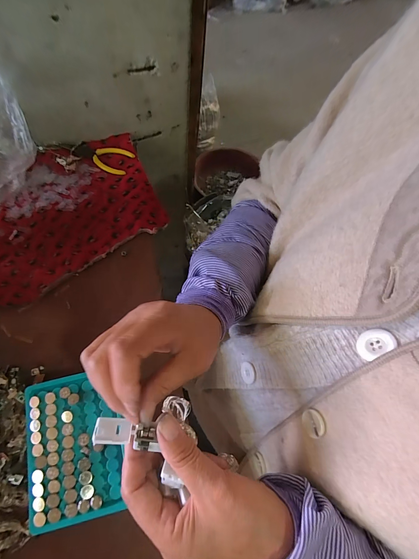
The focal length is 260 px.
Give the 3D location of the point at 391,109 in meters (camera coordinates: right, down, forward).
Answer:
(0.119, -0.110, 0.208)

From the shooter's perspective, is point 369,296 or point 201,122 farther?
point 201,122

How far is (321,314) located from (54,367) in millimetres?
296

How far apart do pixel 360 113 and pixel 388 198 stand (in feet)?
0.227

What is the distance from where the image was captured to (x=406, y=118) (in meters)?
0.204

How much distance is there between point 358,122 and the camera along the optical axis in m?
0.223

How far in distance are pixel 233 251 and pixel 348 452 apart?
21.3 cm

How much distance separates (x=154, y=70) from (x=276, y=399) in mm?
490

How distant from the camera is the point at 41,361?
292mm

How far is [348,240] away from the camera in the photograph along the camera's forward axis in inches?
8.57

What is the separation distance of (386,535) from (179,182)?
62.5 centimetres

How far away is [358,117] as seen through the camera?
0.732 feet

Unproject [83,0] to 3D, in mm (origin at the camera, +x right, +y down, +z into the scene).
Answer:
(-159, -337, 352)

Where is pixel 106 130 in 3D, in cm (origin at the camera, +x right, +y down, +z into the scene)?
(-18.6, -25.5, 47.9)

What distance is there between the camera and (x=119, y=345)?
6.22 inches

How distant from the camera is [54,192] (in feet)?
1.353

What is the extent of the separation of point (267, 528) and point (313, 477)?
6.5cm

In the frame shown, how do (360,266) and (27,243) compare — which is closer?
(360,266)

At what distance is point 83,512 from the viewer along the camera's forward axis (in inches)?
8.12

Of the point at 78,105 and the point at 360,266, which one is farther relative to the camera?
the point at 78,105

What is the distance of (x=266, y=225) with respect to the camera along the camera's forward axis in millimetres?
344

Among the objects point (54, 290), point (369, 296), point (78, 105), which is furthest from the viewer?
point (78, 105)

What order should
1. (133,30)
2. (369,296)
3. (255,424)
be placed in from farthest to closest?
1. (133,30)
2. (255,424)
3. (369,296)
